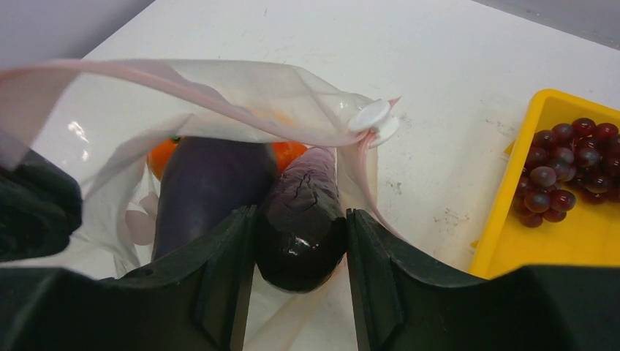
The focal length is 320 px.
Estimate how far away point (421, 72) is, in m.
0.438
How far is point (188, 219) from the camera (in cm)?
14.7
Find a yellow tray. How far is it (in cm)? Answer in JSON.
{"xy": [577, 241], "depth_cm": 32.2}
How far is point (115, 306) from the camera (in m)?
0.044
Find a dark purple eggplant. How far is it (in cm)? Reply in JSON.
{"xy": [300, 245], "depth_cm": 12.0}
